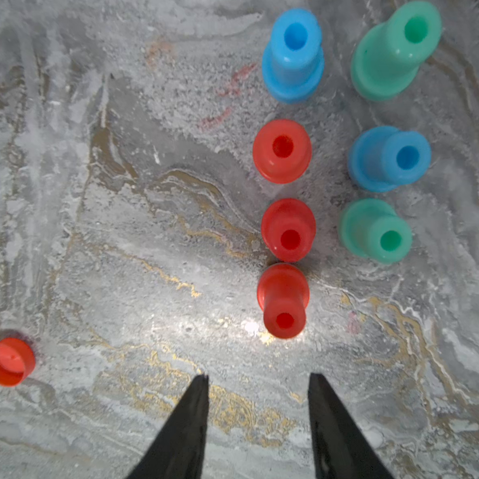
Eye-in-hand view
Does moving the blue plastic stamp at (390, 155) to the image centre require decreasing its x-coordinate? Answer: Yes.
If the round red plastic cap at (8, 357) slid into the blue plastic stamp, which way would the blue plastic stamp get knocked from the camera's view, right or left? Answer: Right.
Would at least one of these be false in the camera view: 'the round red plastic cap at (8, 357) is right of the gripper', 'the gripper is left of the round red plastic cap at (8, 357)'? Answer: Yes.
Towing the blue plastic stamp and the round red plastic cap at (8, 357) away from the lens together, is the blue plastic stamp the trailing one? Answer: Yes.
